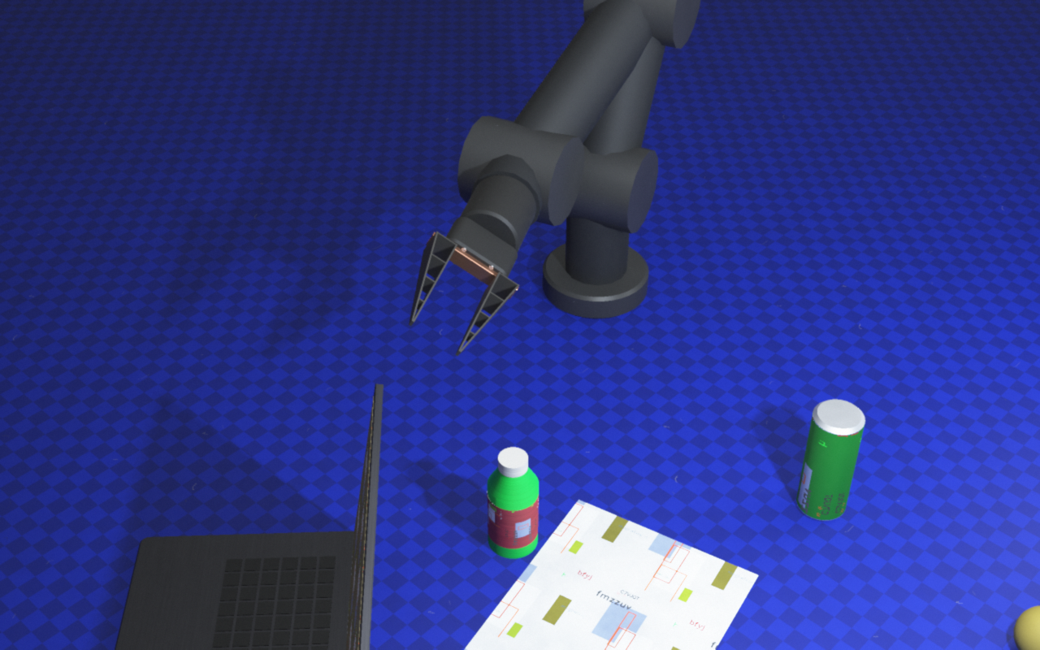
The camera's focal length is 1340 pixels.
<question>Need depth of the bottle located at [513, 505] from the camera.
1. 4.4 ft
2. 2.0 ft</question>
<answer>1.</answer>
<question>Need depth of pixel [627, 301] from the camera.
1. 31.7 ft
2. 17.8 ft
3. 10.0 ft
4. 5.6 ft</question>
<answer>4.</answer>
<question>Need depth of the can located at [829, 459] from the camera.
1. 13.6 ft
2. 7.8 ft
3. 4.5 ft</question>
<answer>3.</answer>
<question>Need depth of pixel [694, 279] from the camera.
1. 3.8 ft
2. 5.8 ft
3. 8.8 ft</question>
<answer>2.</answer>
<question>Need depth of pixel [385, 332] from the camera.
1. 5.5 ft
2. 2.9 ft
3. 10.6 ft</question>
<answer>1.</answer>
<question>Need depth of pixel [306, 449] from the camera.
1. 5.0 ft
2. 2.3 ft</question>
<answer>1.</answer>
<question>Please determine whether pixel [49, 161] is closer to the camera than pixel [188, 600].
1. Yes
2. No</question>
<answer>2.</answer>
